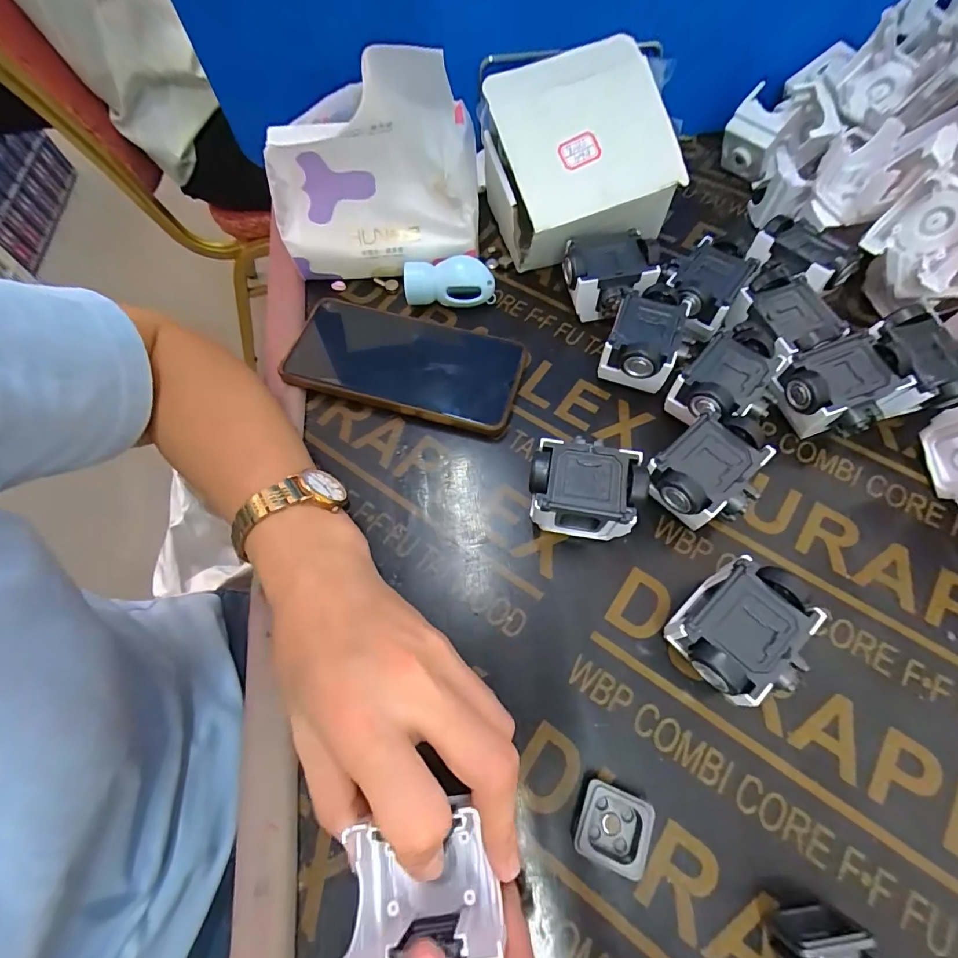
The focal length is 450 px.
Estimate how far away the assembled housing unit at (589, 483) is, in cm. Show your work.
Edges: (529, 488), (648, 488)
True size ≈ 6.9 cm
Apparent size = 648 - 529 = 119 px
Depth = focal length · true size / apparent size = 450 · 6.9 / 119 = 26.1 cm
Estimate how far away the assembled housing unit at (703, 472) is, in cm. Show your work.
Edges: (743, 431), (673, 515)
True size ≈ 6.3 cm
Apparent size = √((743 - 673)² + (515 - 431)²) = 109 px
Depth = focal length · true size / apparent size = 450 · 6.3 / 109 = 26.0 cm
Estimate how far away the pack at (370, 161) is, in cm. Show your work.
Edges: (370, 45), (370, 277)
True size ≈ 16.6 cm
Apparent size = 277 - 45 = 232 px
Depth = focal length · true size / apparent size = 450 · 16.6 / 232 = 32.2 cm
